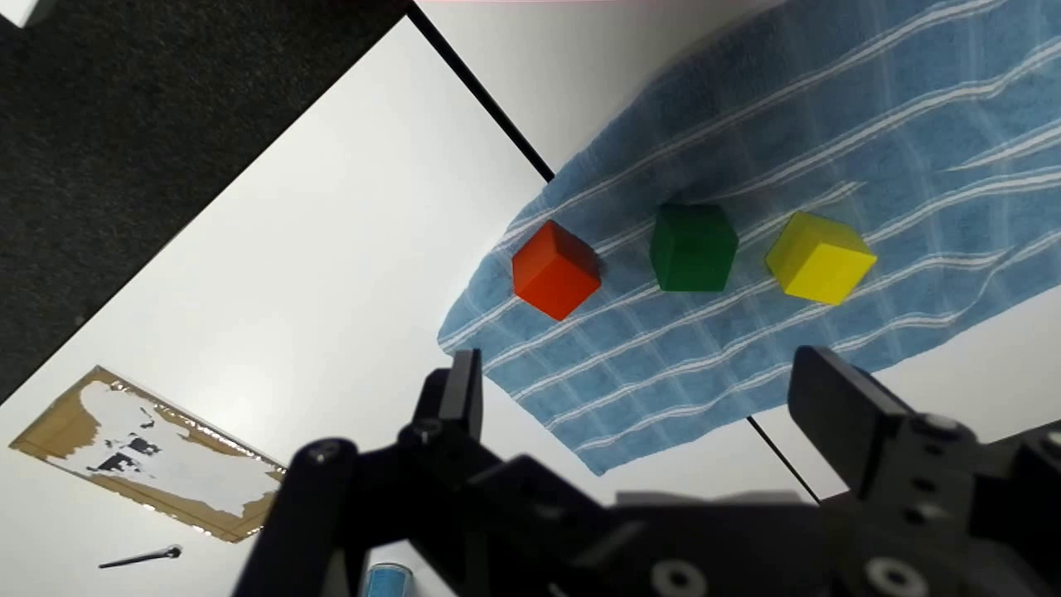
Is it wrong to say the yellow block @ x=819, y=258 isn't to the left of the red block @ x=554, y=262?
no
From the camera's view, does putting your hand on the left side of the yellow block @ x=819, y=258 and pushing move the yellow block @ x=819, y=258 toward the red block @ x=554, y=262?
no
